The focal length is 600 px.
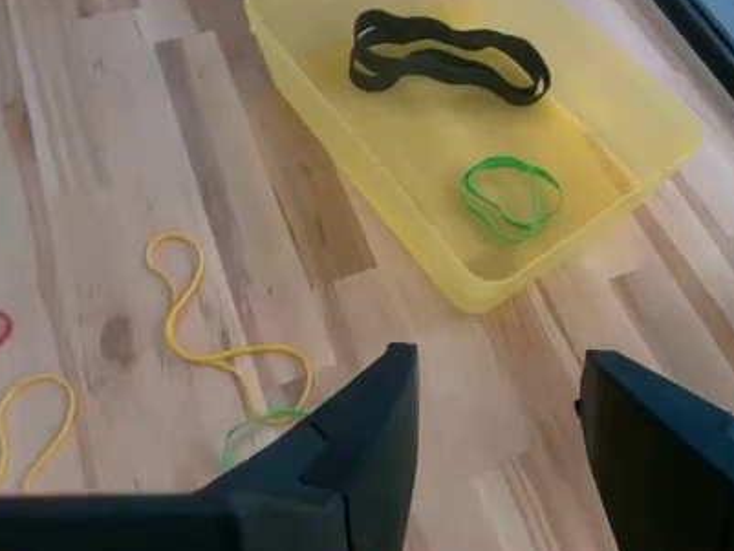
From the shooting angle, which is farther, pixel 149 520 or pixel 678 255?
pixel 678 255

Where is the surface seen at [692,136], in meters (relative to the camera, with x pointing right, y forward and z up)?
(0.203, 0.346, 0.087)

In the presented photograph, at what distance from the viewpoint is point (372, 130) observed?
16.36 inches

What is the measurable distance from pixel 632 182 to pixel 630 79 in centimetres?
7.0

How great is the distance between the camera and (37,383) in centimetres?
34.2

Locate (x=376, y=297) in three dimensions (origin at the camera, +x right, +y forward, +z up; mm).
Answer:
(7, 362, -13)

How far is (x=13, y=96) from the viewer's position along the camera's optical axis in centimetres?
42.7

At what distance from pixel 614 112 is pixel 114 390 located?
0.355m

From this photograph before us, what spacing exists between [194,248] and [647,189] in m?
0.279

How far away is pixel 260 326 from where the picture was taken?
355 mm

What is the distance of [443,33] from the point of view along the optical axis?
1.434 ft

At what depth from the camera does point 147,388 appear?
0.340 meters

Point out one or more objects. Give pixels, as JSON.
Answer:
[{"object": "green band", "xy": [507, 194]}, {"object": "black band", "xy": [449, 52]}]

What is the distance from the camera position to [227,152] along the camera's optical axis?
408 mm

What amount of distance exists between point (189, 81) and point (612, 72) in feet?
0.962

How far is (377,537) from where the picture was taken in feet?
0.239

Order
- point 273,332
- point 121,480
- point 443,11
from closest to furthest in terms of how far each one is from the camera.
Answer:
1. point 121,480
2. point 273,332
3. point 443,11

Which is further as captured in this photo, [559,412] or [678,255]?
[678,255]
